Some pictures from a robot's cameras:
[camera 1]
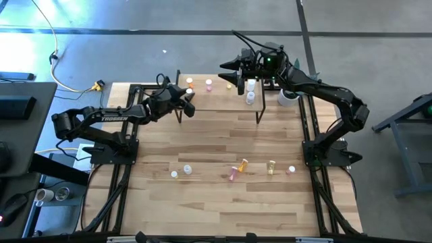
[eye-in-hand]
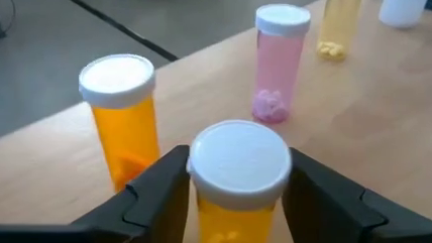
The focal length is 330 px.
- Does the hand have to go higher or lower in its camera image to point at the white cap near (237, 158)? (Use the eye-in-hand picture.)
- In the wrist camera frame, the gripper points at the white cap near (237, 158) by going up.
